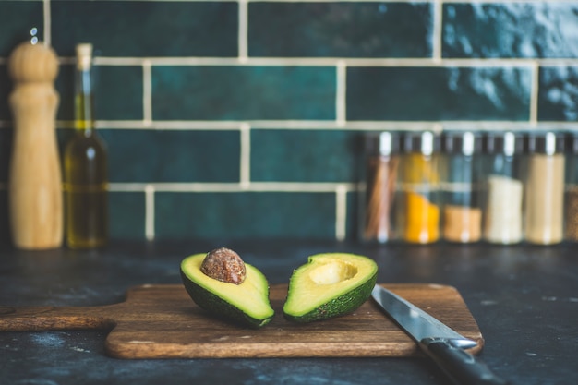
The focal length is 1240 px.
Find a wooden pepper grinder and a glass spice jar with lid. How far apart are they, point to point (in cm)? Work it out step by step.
Wooden pepper grinder: at (34, 150), depth ≈ 122.5 cm
Glass spice jar with lid: at (503, 187), depth ≈ 123.1 cm
Gap across the image ≈ 46.6 cm
Depth gap = 123.1 - 122.5 = 0.6 cm
Total distance = sqrt(gap across the image^2 + depth gap^2) = sqrt(46.6^2 + 0.6^2) = 46.6 cm
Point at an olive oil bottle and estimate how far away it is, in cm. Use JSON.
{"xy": [86, 165], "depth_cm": 122.2}
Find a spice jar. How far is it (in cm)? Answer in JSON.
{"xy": [545, 188], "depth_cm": 123.4}
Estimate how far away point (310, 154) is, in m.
1.294
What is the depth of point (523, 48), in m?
1.288
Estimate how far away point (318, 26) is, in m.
1.282
